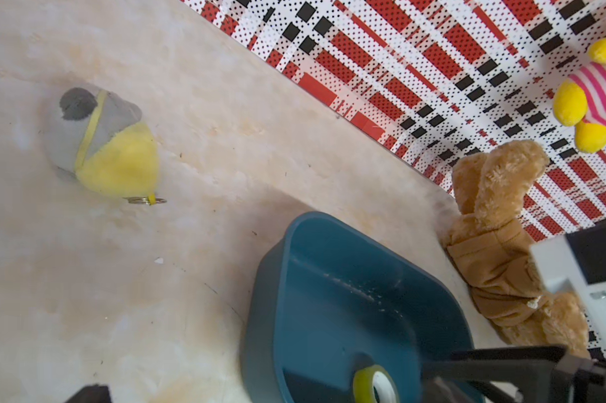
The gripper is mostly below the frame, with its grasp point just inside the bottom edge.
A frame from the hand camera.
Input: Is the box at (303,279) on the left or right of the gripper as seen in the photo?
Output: Right
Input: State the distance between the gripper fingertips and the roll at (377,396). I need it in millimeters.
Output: About 276 mm
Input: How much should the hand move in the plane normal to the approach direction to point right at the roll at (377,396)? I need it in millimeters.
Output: Right: 108 mm; down: 205 mm
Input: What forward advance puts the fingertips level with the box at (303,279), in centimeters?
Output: About 20.9 cm
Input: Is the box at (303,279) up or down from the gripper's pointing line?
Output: Down
